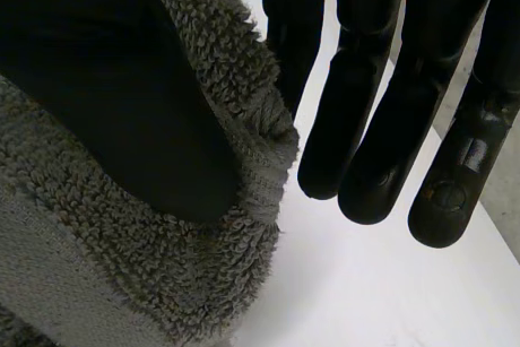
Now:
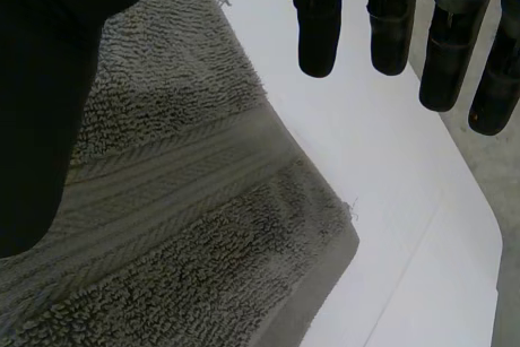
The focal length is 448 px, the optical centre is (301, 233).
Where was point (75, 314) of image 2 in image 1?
out of view
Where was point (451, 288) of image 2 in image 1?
out of view
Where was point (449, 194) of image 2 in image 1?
out of view
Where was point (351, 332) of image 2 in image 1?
out of view
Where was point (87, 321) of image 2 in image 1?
out of view
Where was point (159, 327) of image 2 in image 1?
out of view
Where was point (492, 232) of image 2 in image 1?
out of view
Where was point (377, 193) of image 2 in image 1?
out of view
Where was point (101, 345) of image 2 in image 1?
out of view
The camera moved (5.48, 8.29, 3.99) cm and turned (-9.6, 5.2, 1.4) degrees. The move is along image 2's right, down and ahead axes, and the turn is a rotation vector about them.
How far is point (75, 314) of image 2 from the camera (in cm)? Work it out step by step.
Match in image 1: out of view, so can't triangulate
Estimated depth ≈ 12.9 cm
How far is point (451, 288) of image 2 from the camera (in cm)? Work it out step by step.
Match in image 1: out of view, so can't triangulate
Estimated depth ≈ 39.2 cm
